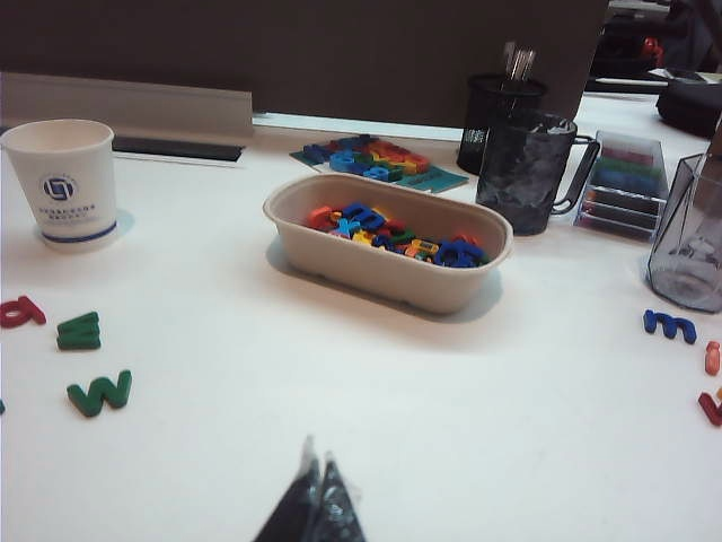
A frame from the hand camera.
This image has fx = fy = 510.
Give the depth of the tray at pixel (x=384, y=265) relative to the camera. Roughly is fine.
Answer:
roughly 0.35 m
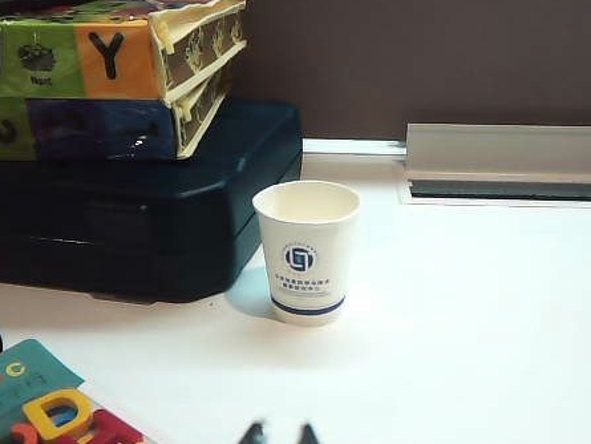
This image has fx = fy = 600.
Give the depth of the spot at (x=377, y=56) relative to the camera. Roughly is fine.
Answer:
roughly 0.69 m
